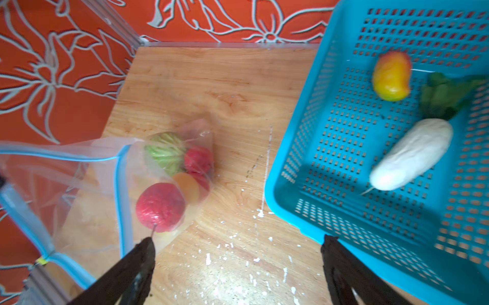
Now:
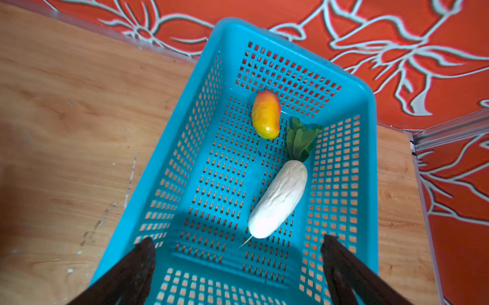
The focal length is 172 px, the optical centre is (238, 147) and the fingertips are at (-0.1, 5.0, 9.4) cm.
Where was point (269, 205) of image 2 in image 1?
[394, 159]
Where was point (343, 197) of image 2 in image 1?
out of view
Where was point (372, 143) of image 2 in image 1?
out of view
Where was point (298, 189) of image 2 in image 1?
[435, 145]
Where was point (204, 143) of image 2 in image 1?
[323, 112]
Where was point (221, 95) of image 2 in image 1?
[337, 68]
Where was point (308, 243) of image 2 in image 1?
[452, 206]
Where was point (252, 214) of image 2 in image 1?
[373, 169]
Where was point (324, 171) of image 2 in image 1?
[485, 129]
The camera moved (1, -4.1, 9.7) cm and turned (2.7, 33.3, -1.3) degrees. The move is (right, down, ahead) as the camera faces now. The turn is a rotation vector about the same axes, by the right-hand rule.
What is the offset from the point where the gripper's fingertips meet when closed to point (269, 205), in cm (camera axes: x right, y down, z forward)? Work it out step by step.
Match in image 1: (394, 159)
Lens distortion: small, but non-square pixels can throw off triangulation
Depth by eye ≈ 24.0 cm
Right of the camera ≈ 4.4 cm
Down from the camera ≈ 7.7 cm
From the fingertips = (right, down, depth) - fingertips = (4.4, 7.7, 24.0) - (-0.1, 5.0, 9.4) = (4.5, 2.7, 14.6) cm
Between the fingers? no
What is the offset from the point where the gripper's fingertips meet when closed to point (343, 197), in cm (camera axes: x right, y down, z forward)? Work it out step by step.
Match in image 1: out of view, so can't triangulate
Depth by eye ≈ 24.4 cm
Right of the camera ≈ 15.0 cm
Down from the camera ≈ 6.7 cm
From the fingertips = (right, down, depth) - fingertips = (15.0, 6.7, 24.4) - (-0.1, 5.0, 9.4) = (15.1, 1.7, 15.0) cm
Between the fingers? no
